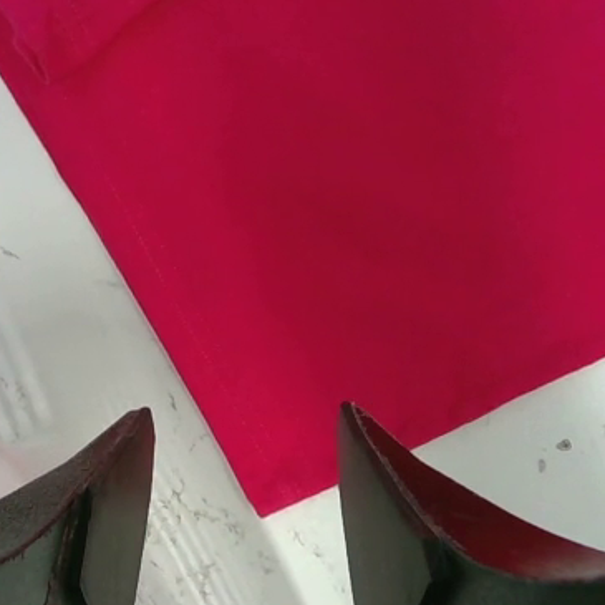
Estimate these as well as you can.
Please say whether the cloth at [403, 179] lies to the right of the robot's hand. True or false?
true

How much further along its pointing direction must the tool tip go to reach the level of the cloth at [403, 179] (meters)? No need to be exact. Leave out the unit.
0.12

